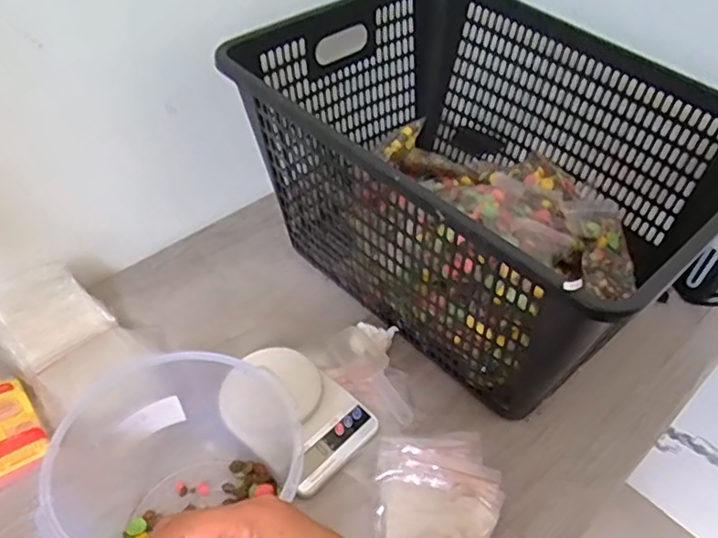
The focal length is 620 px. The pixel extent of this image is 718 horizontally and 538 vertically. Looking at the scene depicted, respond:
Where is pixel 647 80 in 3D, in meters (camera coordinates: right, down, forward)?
(0.357, -0.232, 0.766)

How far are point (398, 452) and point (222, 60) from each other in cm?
48.2

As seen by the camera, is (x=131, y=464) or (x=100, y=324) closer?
(x=131, y=464)

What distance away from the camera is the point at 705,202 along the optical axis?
824 mm

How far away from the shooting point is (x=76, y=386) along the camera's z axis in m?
0.73

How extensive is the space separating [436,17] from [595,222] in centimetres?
39.7

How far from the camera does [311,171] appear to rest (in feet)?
2.37

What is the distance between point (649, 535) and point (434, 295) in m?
0.99

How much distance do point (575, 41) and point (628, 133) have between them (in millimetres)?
140

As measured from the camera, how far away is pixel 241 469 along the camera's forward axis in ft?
2.29

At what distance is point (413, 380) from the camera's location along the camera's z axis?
0.78 metres

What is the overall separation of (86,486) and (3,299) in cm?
24.6

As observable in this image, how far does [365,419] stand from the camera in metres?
0.74

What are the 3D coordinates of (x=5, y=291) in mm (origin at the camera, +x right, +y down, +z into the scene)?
(-413, 28, 749)

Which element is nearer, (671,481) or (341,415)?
(341,415)

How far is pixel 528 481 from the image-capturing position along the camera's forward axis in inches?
28.23

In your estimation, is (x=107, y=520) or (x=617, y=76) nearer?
(x=107, y=520)

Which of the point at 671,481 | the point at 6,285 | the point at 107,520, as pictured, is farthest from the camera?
the point at 671,481

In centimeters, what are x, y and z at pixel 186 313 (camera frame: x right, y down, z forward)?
(-23.3, 6.2, 85.6)

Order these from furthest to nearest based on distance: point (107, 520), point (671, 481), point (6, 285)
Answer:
point (671, 481), point (6, 285), point (107, 520)

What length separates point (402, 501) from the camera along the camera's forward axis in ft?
2.12

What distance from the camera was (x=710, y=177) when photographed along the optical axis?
787 mm

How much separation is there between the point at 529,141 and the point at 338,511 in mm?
598
